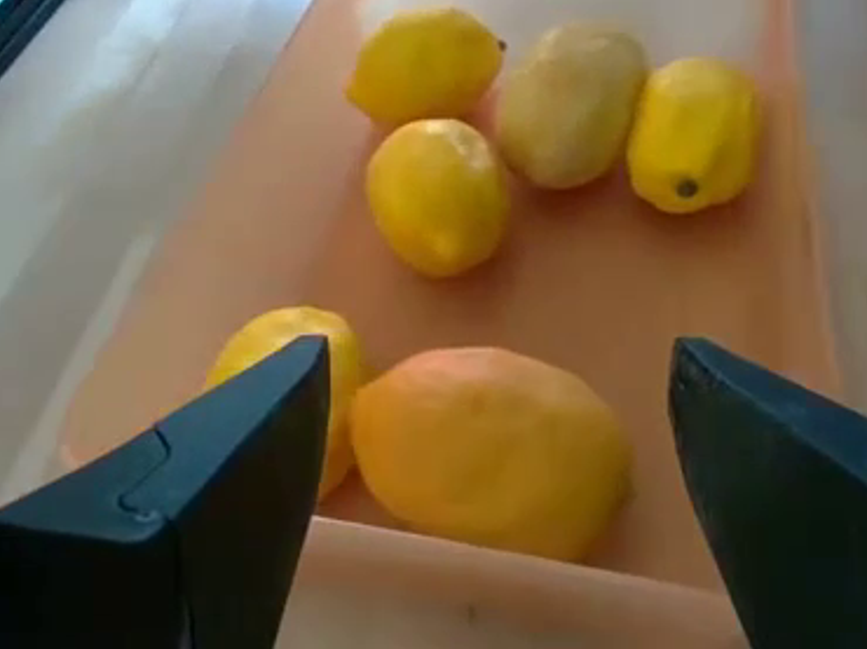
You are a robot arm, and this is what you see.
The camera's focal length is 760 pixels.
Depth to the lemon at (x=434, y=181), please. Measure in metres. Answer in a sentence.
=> The lemon at (x=434, y=181) is at a depth of 0.257 metres.
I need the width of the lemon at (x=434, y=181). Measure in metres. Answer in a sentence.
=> The real-world width of the lemon at (x=434, y=181) is close to 0.047 metres.
